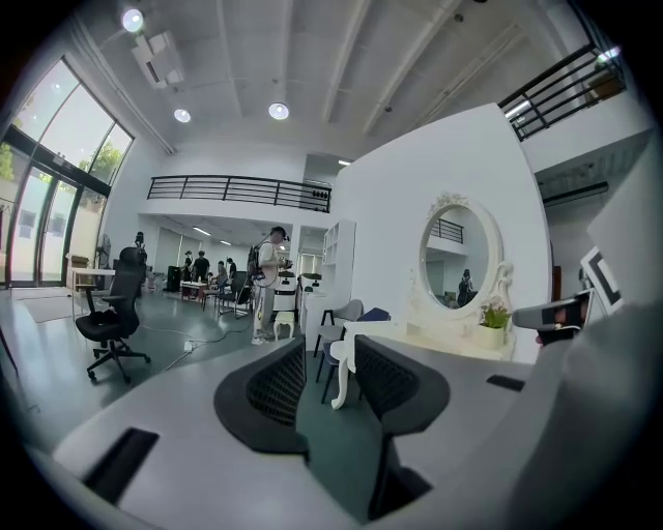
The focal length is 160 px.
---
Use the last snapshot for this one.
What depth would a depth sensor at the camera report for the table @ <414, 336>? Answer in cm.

79 centimeters

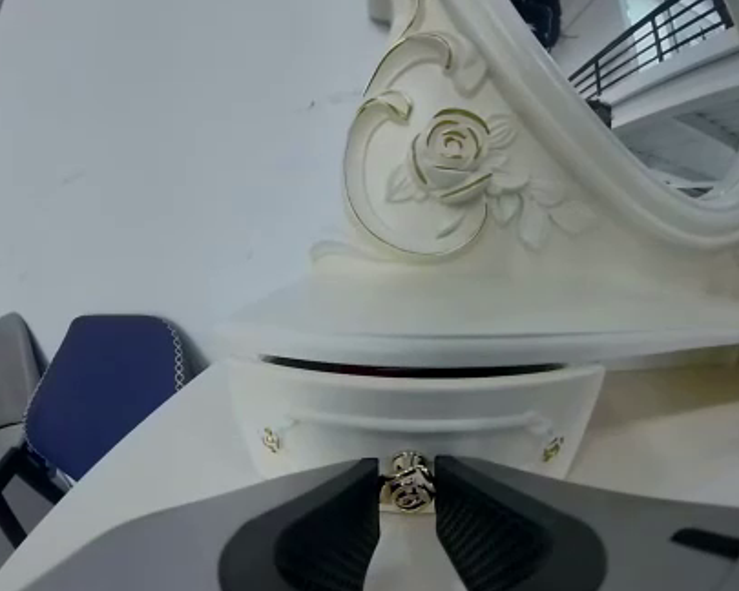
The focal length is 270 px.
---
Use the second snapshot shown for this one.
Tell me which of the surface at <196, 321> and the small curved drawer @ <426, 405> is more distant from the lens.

The surface at <196, 321>

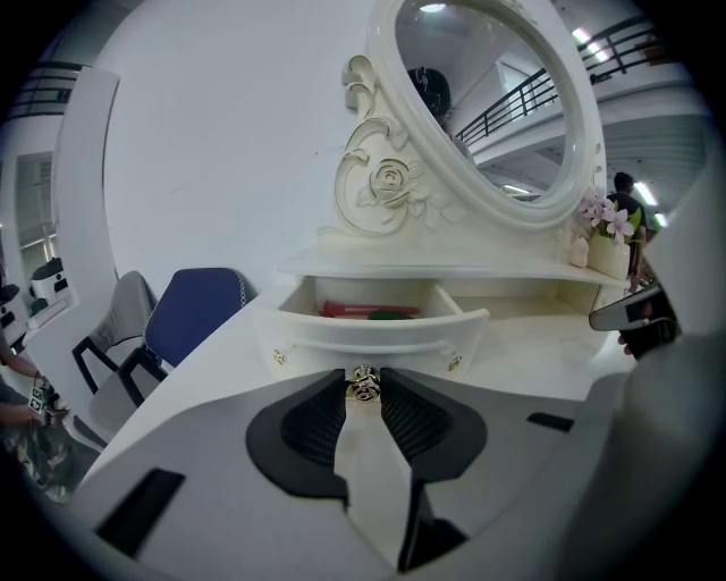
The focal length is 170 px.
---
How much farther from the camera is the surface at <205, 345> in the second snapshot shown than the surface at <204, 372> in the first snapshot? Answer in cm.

27 centimeters

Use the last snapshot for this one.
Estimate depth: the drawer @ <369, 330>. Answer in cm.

10 centimeters

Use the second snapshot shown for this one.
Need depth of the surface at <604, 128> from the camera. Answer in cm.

16 centimeters

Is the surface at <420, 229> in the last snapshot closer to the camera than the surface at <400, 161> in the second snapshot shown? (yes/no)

No

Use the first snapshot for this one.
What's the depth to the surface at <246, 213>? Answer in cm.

372 centimeters

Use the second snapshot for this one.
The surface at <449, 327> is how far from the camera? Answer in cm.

10 centimeters

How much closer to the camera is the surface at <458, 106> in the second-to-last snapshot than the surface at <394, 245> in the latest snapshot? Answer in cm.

8 centimeters

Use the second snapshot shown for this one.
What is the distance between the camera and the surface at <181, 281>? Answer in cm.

30 centimeters

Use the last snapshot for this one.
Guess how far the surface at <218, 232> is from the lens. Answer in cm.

31 centimeters

